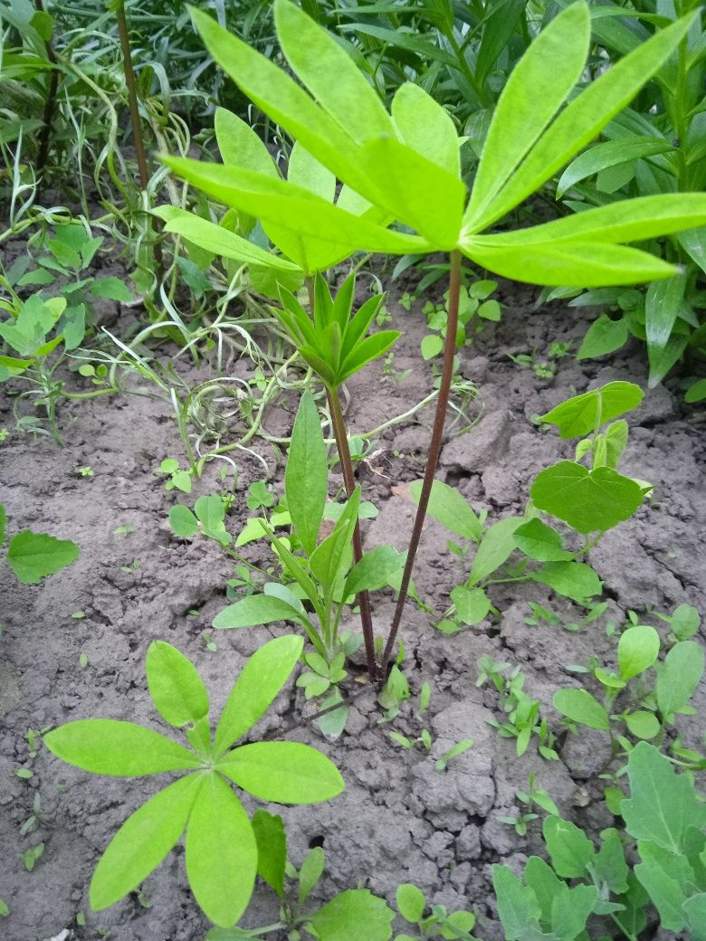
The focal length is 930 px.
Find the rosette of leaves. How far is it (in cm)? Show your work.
Location: (199, 779)
Edges: (100, 909), (276, 638)
Span in the image = sqrt((276 - 100)^2 + (909 - 638)^2) = 323 px
Actual span ≈ 8.2 cm
Distance from the camera = focal length * actual span / span in the image = 930 * 8.2 / 323 = 23.6 cm
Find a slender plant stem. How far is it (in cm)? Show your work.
Location: (434, 447)
Edges: (385, 673), (456, 251)
Span in the image = sqrt((456 - 385)^2 + (673 - 251)^2) = 428 px
Actual span ≈ 11.5 cm
Distance from the camera = focal length * actual span / span in the image = 930 * 11.5 / 428 = 25.0 cm
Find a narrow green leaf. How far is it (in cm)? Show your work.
Location: (585, 117)
Edges: (473, 230), (696, 14)
Span in the image = sqrt((696 - 473)^2 + (230 - 14)^2) = 310 px
Actual span ≈ 6.8 cm
Distance from the camera = focal length * actual span / span in the image = 930 * 6.8 / 310 = 20.4 cm
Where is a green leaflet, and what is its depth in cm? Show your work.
Location: (291, 207)
Edges: (162, 160), (420, 252)
Span in the image = sqrt((420 - 162)^2 + (252 - 160)^2) = 274 px
Actual span ≈ 5.7 cm
Distance from the camera = focal length * actual span / span in the image = 930 * 5.7 / 274 = 19.3 cm
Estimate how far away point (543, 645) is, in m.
0.329
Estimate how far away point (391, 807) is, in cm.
29.0
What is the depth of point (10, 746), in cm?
30.1
